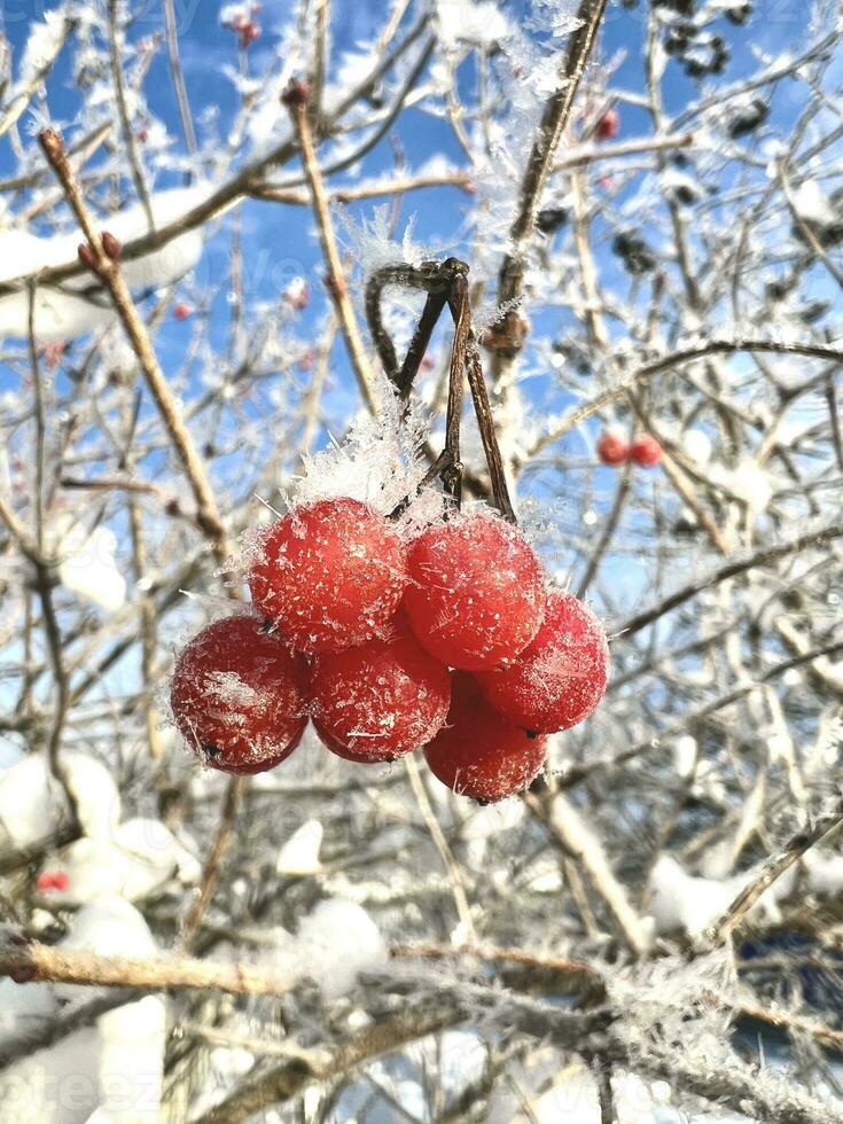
[request] Estimate the physical length of the cluster of red berries at (395, 650) from the picture. (Unit: mm)
[reply] 26
[request] What's the camera's distance to the cluster of red berries at (395, 650) in mm?
[reply] 62
[request] What's the depth of the thin twig at (141, 346) in this frame in mm?
[reply] 84
